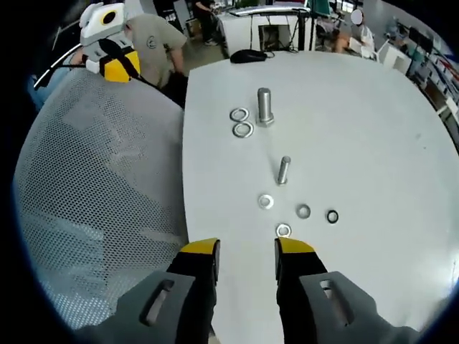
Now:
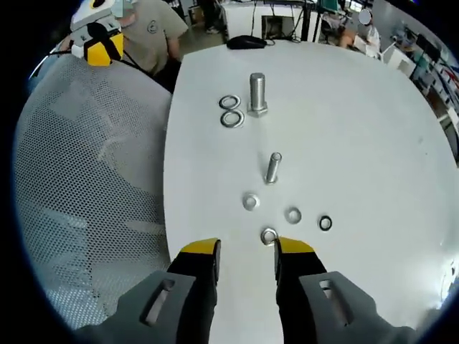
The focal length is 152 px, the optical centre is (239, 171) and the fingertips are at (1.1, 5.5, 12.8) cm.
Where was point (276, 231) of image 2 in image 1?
[290, 226]
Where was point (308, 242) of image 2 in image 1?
[309, 242]
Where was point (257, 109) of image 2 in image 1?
[264, 120]
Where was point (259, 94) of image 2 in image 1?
[266, 107]
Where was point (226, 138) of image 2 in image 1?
[238, 147]
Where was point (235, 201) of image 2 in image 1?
[250, 202]
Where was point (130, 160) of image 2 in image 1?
[143, 174]
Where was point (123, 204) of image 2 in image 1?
[138, 214]
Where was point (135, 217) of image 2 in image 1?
[150, 227]
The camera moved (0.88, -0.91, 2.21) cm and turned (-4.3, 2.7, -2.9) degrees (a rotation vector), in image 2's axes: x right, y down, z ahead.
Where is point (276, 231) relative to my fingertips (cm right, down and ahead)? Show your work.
Match in image 1: (290, 226)
Lens distortion: small
Without the rotation = (290, 226) rotated by (4.3, -2.7, 2.9) degrees = (279, 215)
Disparity in y = 215 - 231 = -16 px
Pixels from centre = 215 - 171 = 44 px
Depth = (focal length * move down - pixels from centre * move ahead) / disparity = (152 * (-0.91) - 44 * 2.21) / (-16) = (-138.32 - 97.24) / (-16) = -235.56 / (-16) = 14.7 cm
Right of the camera ~ 3.9 cm
Down from the camera ~ 6.2 cm
From the fingertips = (right, down, depth) - fingertips = (3.9, 6.2, 14.7) - (1.1, 5.5, 12.8) = (2.8, 0.7, 1.9) cm
Between the fingers? no
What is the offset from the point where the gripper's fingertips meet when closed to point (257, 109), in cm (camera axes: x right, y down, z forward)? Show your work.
Match in image 1: (264, 120)
Lens distortion: small
Without the rotation = (264, 120) rotated by (4.3, -2.7, 2.9) degrees = (260, 109)
Disparity in x = 260 - 257 = 3 px, too small to triangulate
Depth by eye ~ 20.6 cm
Right of the camera ~ 2.5 cm
Down from the camera ~ -9.1 cm
From the fingertips = (right, down, depth) - fingertips = (2.5, -9.1, 20.6) - (1.1, 5.5, 12.8) = (1.4, -14.6, 7.8) cm
Between the fingers? no
